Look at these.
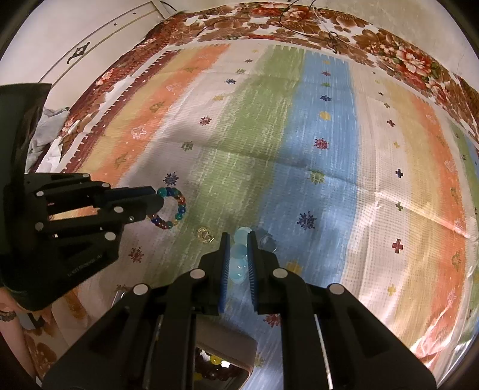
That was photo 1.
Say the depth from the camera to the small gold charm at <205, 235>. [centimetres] 21.6 cm.
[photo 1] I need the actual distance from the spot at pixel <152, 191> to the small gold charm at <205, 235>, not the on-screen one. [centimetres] Straight line: 8.9 cm.
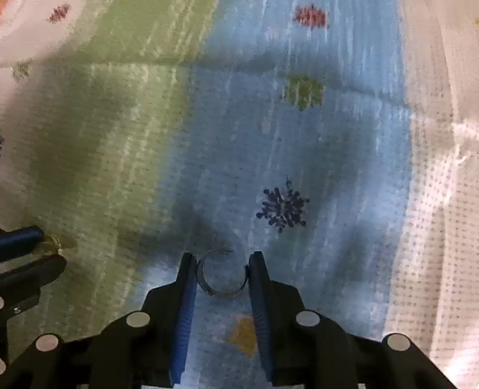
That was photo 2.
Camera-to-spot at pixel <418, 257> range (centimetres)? 12.5 cm, roughly.
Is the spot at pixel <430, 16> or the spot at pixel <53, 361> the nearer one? The spot at pixel <53, 361> is the nearer one.
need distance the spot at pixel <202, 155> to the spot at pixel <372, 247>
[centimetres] About 9.1 cm apart.
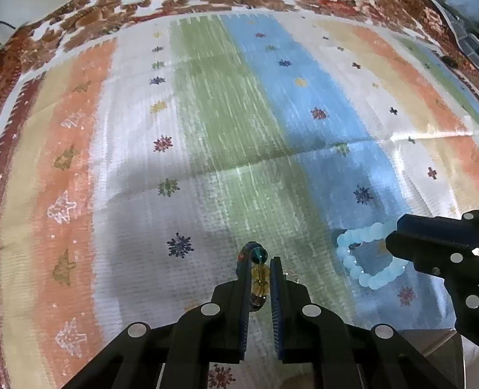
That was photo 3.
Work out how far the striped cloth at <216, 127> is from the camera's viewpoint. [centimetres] Roughly 25.9 cm.
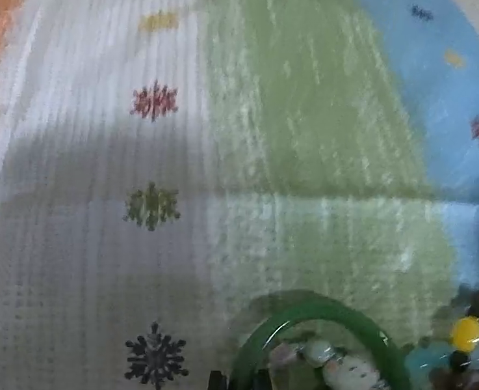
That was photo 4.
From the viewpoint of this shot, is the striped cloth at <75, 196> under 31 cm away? yes
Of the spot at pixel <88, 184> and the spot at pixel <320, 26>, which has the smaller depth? The spot at pixel <88, 184>, it seems.
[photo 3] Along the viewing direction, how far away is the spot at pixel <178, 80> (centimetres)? Roughly 29.8 cm.
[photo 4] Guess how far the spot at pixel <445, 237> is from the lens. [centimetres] The spot at pixel <445, 237> sits about 17.3 cm away.
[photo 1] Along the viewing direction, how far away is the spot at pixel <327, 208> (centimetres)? Approximately 20.6 cm.
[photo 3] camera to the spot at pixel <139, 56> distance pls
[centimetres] It's about 33.4 cm away.
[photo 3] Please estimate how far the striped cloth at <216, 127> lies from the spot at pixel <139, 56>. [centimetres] They're about 23.8 cm apart.
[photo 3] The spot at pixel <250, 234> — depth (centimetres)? Around 20.7 cm.
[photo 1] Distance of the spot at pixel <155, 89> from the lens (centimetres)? Looks like 36.9 cm.
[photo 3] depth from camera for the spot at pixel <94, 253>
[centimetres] 18.9 cm or so.
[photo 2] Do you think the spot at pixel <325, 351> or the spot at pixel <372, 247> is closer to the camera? It's the spot at pixel <325, 351>.
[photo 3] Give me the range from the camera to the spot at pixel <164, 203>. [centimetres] Its depth is about 21.6 cm.
